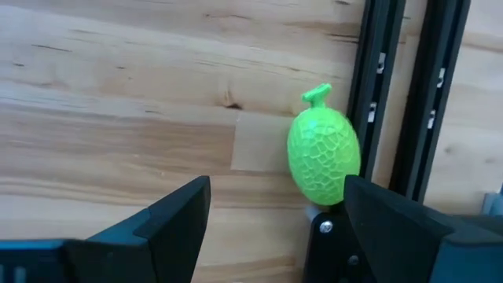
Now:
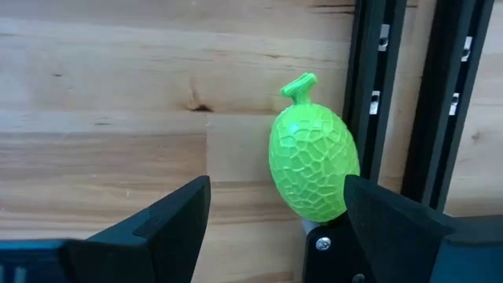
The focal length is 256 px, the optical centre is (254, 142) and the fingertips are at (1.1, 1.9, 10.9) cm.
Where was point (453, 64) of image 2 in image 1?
[431, 88]
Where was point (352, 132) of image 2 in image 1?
[356, 131]
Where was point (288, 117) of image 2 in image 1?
[308, 116]
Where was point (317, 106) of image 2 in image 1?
[330, 109]
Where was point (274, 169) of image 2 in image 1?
[293, 157]
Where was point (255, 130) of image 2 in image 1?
[275, 127]
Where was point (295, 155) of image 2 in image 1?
[313, 145]
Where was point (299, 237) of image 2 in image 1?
[303, 224]
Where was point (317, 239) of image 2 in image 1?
[320, 223]
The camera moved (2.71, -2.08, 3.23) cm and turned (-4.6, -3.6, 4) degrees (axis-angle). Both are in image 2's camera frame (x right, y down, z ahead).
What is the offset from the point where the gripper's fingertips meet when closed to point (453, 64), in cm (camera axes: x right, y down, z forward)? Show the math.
In image 1: (431, 88)
Lens distortion: small
With the camera's turn undone = (431, 88) rotated by (4.6, 3.6, -4) degrees = (455, 49)
Disparity in y = 49 - 64 = -15 px
Pixels from centre = 49 - 142 = -93 px
Depth = (focal length * move down - pixels from centre * move ahead) / disparity = (256 * (-2.08) - (-93) * 3.23) / (-15) = (-532.48 - (-300.39)) / (-15) = -232.09 / (-15) = 15.5 cm
Right of the camera ≈ 12.2 cm
Down from the camera ≈ -4.8 cm
Offset = (right, down, depth) - fingertips = (12.2, -4.8, 15.5) - (1.1, 1.9, 10.9) = (11.1, -6.7, 4.6) cm
If I closed now, would that point be between the fingertips? no
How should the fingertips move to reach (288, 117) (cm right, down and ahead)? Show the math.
In image 1: (308, 116)
Lens distortion: small
With the camera's turn undone = (308, 116) rotated by (4.6, 3.6, -4) degrees = (323, 90)
Disparity in x = 323 - 288 = 35 px
Pixels from centre = 323 - 254 = 69 px
Depth = (focal length * move right - pixels from centre * move ahead) / disparity = (256 * 2.71 - 69 * 3.23) / 35 = (693.76 - 222.87) / 35 = 470.89 / 35 = 13.5 cm
Right of the camera = (x - centre x) * depth / focal length = (288 - 254) * 13.5 / 256 = 1.8 cm
Down from the camera = (y - centre y) * depth / focal length = (117 - 142) * 13.5 / 256 = -1.3 cm
Offset = (right, down, depth) - fingertips = (1.8, -1.3, 13.5) - (1.1, 1.9, 10.9) = (0.7, -3.2, 2.6) cm
If I closed now, would that point be between the fingertips? no
